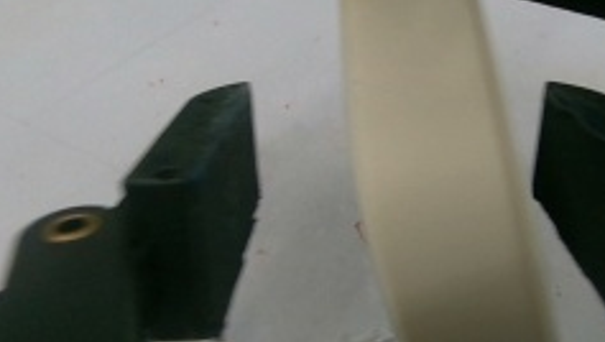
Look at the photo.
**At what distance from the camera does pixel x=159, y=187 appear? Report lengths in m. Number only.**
0.082

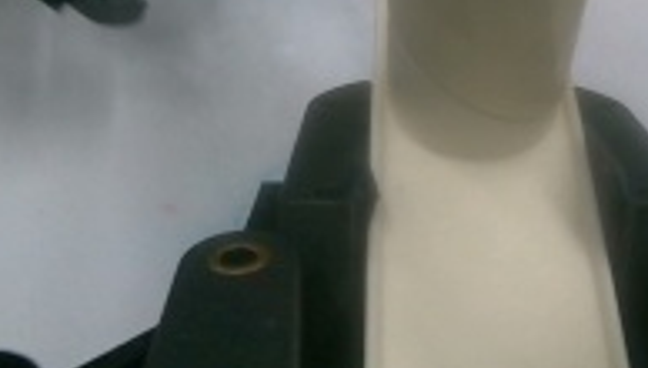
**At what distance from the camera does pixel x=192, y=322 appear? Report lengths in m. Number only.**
0.067

